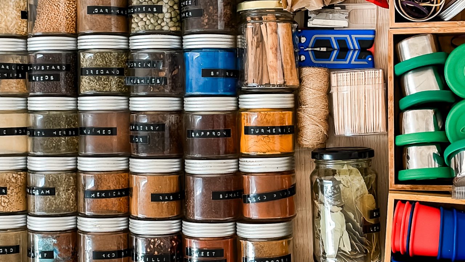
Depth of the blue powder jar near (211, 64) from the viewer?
Depth: 0.758 m.
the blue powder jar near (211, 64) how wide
I'd put it at 0.052 m.
